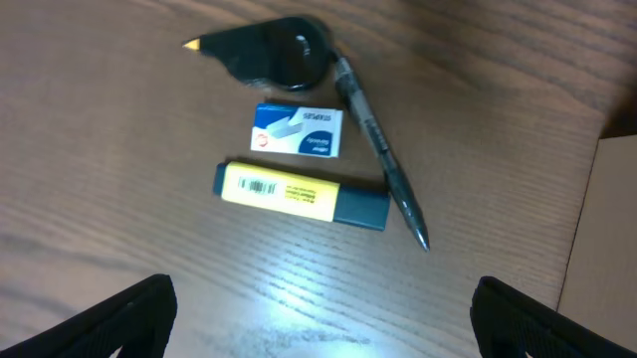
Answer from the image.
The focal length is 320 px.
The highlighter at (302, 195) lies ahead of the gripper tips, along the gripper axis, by 4.3 inches.
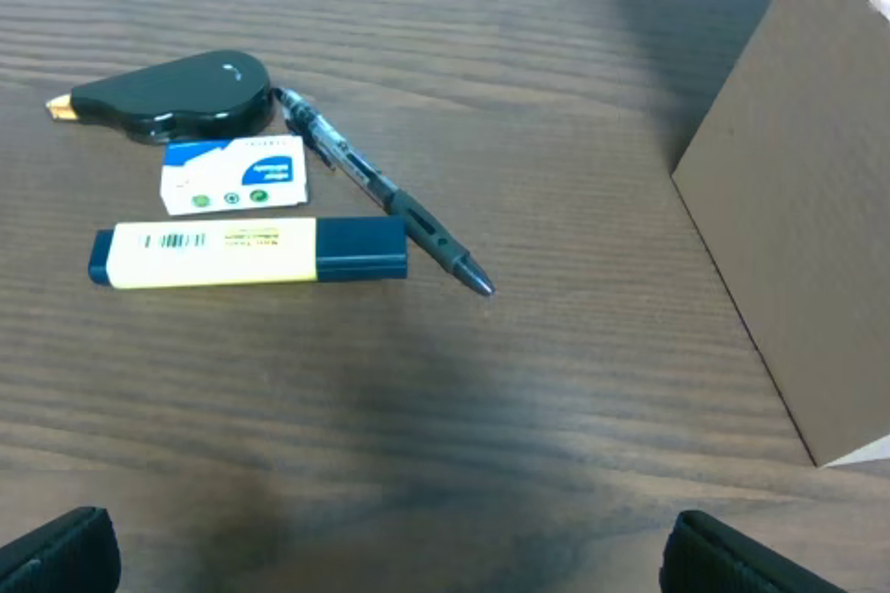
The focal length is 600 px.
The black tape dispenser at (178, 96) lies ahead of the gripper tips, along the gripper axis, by 7.9 inches.
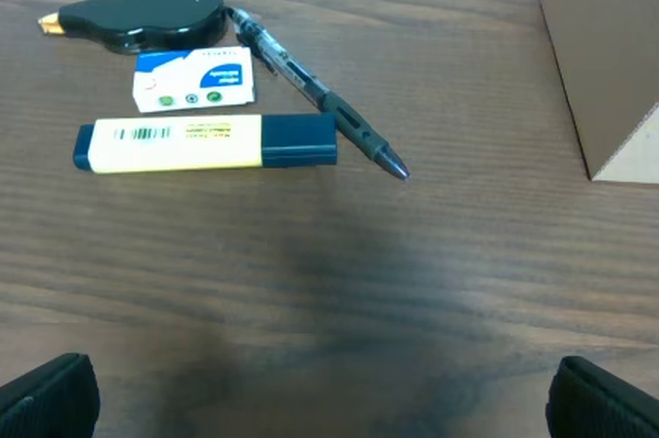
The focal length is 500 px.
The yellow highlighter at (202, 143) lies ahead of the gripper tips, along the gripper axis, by 5.3 inches.
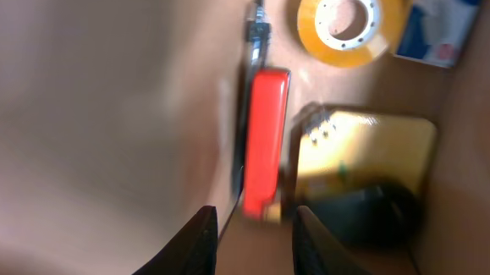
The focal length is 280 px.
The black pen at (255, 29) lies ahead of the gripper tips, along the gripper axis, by 4.7 inches.
